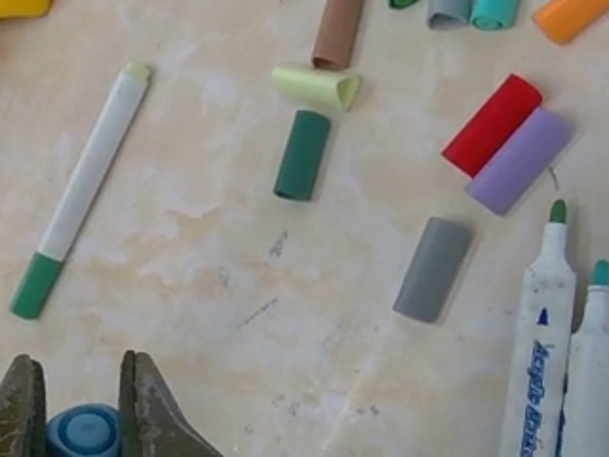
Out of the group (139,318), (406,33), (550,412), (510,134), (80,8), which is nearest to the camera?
(550,412)

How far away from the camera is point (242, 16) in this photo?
33.6 centimetres

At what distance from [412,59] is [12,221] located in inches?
8.06

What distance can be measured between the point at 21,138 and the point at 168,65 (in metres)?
0.095

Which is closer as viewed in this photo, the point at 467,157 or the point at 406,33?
the point at 467,157

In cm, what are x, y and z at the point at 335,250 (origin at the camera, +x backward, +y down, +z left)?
(-28.4, 0.7, -0.9)

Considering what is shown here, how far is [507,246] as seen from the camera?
0.255 meters

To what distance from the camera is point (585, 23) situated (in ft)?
0.849

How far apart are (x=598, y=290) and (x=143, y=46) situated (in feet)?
0.714

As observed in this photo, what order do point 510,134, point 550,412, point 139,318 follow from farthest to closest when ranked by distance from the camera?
point 139,318
point 510,134
point 550,412

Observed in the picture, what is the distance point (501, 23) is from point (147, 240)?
151 mm

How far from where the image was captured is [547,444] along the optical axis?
225 millimetres

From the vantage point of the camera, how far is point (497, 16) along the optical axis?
26.9 cm

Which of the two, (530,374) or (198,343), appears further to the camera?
(198,343)

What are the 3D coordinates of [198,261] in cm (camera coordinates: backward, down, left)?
(-31.4, 1.3, 4.1)

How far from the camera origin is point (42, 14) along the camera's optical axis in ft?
1.348

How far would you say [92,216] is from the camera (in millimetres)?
352

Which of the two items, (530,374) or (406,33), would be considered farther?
(406,33)

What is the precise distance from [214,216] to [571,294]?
132mm

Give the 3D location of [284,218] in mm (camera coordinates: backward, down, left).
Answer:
(-298, -4, 8)

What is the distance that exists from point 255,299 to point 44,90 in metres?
0.175

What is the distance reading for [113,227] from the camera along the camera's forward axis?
13.51 inches

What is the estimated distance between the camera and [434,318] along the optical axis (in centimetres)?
26.0
